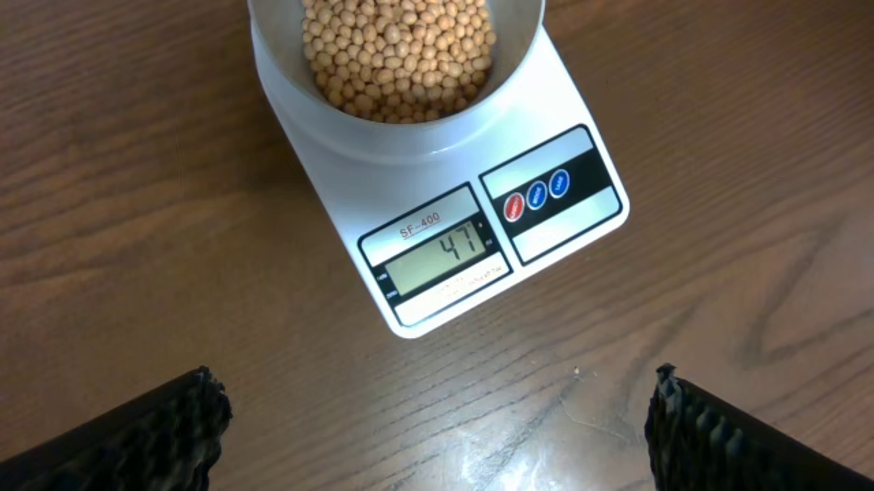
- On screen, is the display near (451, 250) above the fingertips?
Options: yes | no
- yes
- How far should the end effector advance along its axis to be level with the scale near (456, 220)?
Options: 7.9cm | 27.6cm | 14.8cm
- 14.8cm
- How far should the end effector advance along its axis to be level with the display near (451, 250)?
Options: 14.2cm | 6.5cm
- 14.2cm
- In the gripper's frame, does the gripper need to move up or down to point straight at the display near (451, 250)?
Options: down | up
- down
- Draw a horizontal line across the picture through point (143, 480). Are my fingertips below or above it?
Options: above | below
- above
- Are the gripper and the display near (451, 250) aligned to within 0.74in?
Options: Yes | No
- No
